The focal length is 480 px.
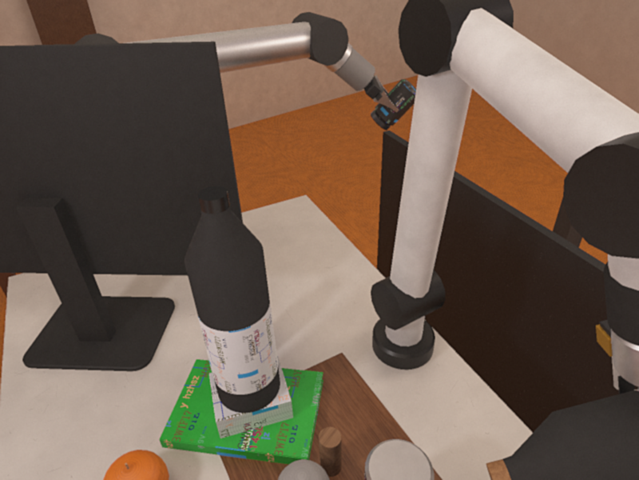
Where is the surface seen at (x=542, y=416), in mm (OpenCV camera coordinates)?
(463, 365, 988)

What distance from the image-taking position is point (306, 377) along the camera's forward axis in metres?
0.728

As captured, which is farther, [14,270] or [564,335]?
[564,335]

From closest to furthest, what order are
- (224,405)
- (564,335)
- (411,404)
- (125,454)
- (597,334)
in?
(597,334), (125,454), (224,405), (411,404), (564,335)

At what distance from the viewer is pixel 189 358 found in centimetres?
79.2

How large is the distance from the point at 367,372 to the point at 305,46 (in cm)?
66.9

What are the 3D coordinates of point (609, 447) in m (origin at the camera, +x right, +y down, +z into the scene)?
(0.251, 0.179, 0.412)

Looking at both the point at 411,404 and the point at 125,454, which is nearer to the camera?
the point at 125,454

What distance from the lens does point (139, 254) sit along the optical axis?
0.732 metres

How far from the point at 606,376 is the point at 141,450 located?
743mm

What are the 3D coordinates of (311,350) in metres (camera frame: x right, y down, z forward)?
(-0.014, 0.184, 0.798)

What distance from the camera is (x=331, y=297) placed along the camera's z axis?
2.960 ft

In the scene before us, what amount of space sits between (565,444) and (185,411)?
49.1cm

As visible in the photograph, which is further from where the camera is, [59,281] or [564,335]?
[564,335]

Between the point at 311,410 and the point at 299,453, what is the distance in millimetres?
66

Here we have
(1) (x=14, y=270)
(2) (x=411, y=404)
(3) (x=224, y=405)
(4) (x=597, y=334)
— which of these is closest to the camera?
(4) (x=597, y=334)

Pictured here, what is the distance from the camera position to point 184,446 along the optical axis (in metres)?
0.650

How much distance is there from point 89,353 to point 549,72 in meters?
0.775

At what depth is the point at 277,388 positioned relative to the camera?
25.69 inches

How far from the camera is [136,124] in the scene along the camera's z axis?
60.7 cm

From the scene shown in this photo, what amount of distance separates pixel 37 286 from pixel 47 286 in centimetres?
2.0

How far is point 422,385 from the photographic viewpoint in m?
0.734

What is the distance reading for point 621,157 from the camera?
295 millimetres
